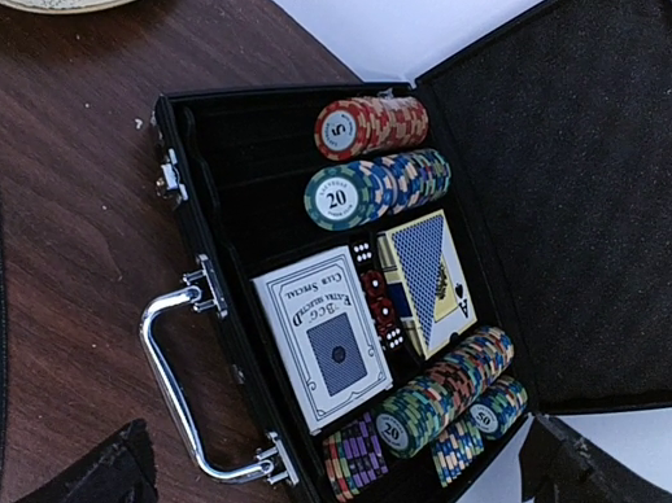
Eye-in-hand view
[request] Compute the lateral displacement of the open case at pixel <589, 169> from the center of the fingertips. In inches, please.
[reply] It comes to 6.6 in to the right.
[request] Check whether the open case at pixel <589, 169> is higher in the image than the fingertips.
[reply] Yes.
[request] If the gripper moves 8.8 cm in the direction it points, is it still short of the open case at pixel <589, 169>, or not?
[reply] yes
